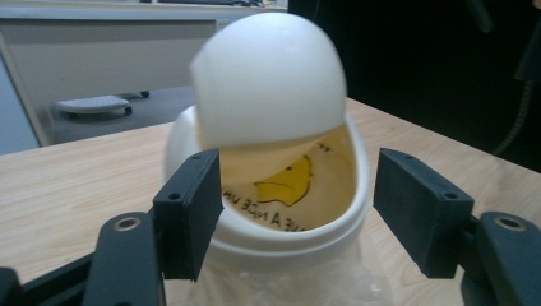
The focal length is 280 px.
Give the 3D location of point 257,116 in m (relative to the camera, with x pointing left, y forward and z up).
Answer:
(0.006, 0.137, 0.018)

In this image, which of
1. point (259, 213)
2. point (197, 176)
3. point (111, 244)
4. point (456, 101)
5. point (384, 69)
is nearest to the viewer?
point (111, 244)

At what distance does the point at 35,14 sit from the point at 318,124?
140.9 centimetres

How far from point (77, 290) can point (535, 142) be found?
1.065 meters

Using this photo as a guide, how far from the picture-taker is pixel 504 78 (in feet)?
2.591

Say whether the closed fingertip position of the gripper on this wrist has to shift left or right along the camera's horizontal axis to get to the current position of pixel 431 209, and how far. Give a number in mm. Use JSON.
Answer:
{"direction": "right", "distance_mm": 32}

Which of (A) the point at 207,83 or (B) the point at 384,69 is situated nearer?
(A) the point at 207,83

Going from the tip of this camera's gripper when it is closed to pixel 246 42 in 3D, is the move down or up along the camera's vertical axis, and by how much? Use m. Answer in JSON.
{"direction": "up", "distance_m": 0.061}

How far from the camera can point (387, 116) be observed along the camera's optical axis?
644 millimetres

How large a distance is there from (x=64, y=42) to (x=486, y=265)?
1.519m

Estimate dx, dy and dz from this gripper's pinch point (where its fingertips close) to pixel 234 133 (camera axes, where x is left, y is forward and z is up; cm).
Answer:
(2.8, 2.5, 1.6)

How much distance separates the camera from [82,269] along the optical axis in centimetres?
6.0

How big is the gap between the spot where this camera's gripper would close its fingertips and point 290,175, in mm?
138

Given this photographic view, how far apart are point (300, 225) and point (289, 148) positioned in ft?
0.366

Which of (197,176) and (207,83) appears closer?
(197,176)

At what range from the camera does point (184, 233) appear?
69mm

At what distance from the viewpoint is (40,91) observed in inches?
47.41

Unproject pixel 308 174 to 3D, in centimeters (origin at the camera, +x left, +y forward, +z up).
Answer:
(-3.4, 24.2, -1.9)

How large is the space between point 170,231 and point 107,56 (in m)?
1.477

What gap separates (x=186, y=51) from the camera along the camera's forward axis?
4.759 feet

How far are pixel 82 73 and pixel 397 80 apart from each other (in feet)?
4.510

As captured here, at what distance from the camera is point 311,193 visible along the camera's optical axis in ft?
0.793

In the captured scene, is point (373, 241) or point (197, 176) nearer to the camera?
point (197, 176)

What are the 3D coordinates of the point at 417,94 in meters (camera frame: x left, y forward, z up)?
(-0.554, 1.025, 0.214)

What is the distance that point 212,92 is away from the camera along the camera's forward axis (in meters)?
0.133

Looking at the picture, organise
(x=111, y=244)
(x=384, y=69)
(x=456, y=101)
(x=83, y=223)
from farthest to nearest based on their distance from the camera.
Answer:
1. (x=384, y=69)
2. (x=456, y=101)
3. (x=83, y=223)
4. (x=111, y=244)

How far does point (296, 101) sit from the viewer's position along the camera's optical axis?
0.467ft
